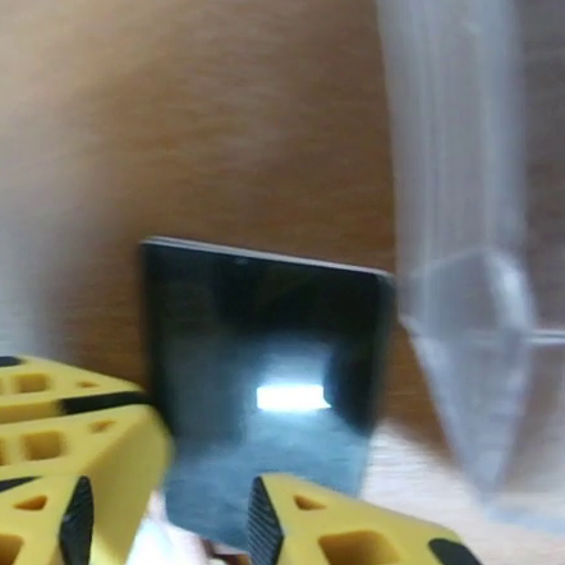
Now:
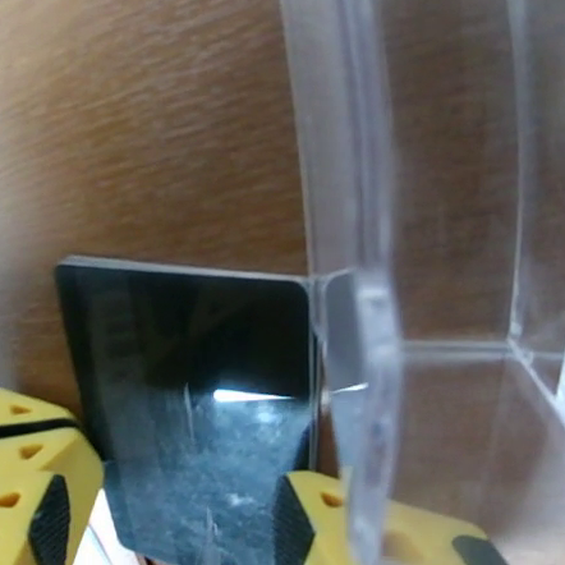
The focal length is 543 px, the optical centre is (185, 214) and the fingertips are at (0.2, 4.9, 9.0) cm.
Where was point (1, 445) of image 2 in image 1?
[71, 421]
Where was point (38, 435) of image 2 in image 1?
[108, 411]
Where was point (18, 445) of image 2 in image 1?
[88, 421]
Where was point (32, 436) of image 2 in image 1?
[101, 412]
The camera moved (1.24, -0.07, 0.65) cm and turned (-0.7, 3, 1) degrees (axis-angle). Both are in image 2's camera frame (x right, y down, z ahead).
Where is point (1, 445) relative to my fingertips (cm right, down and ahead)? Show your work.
In image 1: (71, 421)
Lens distortion: too large to triangulate
Estimated depth ≈ 10.0 cm
Right of the camera ≈ -3.8 cm
Down from the camera ≈ 4.8 cm
From the fingertips = (right, down, depth) - fingertips = (-3.8, 4.8, 10.0) - (0.2, 4.9, 9.0) = (-4.0, -0.1, 1.0) cm
Between the fingers? maybe
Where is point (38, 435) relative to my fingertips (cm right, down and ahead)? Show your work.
In image 1: (108, 411)
Lens distortion: too large to triangulate
Estimated depth ≈ 10.7 cm
Right of the camera ≈ -3.2 cm
Down from the camera ≈ 4.8 cm
From the fingertips = (right, down, depth) - fingertips = (-3.2, 4.8, 10.7) - (0.2, 4.9, 9.0) = (-3.4, -0.1, 1.7) cm
Between the fingers? no
